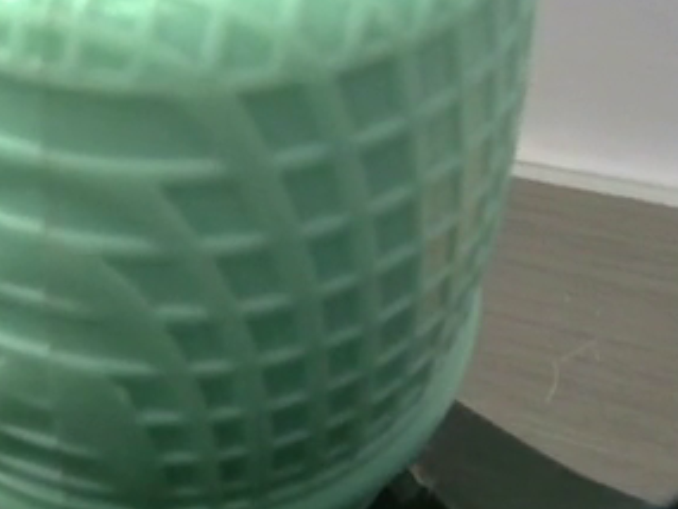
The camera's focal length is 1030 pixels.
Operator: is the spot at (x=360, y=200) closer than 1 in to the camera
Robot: no
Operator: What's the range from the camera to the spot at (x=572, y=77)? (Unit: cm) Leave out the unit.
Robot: 72
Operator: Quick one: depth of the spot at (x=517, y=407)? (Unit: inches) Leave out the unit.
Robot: 23
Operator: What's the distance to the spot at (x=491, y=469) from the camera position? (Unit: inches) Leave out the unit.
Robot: 3
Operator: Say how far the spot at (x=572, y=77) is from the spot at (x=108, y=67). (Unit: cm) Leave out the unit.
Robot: 70
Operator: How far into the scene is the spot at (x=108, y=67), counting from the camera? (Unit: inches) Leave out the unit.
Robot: 2
